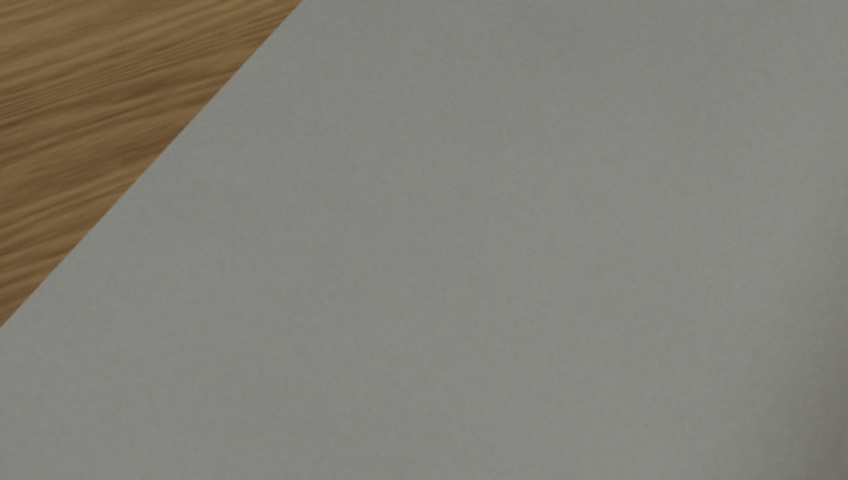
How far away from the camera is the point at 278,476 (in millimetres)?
156

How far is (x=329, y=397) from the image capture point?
0.528 feet

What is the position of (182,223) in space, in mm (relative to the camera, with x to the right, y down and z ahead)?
(-23, -2, 167)

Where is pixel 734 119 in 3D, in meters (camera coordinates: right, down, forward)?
(0.033, -0.013, 0.189)

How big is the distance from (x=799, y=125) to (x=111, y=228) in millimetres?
76

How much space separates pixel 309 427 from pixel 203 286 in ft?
0.055

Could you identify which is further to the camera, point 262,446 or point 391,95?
point 391,95

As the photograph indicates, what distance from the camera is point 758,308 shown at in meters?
0.177

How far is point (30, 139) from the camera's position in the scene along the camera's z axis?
0.800 m

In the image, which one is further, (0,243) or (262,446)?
(0,243)

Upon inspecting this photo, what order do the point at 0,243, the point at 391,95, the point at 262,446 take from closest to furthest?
the point at 262,446 → the point at 391,95 → the point at 0,243

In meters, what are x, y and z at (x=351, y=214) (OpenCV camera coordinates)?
(-0.007, -0.002, 0.171)

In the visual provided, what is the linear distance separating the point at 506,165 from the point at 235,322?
3.4 cm

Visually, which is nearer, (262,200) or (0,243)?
(262,200)

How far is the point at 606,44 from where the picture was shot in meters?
0.190

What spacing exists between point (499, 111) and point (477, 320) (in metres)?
0.025

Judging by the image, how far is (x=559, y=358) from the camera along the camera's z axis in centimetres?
16.9

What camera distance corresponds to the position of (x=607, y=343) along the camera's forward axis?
0.561 feet

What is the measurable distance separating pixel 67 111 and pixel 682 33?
649 millimetres

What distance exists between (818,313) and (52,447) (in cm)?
7.8

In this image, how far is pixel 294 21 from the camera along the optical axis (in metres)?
0.182

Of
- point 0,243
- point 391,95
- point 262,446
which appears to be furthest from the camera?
point 0,243

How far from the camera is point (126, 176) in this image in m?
0.802
